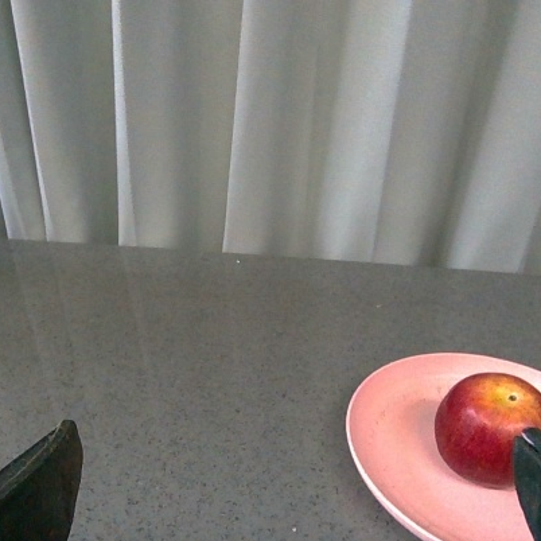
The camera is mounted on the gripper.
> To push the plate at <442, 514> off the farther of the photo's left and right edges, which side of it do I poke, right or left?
Right.
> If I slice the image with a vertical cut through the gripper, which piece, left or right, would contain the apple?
Right.
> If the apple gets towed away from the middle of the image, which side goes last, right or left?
Left.
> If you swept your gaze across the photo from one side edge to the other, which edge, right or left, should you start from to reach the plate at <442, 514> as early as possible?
Right.
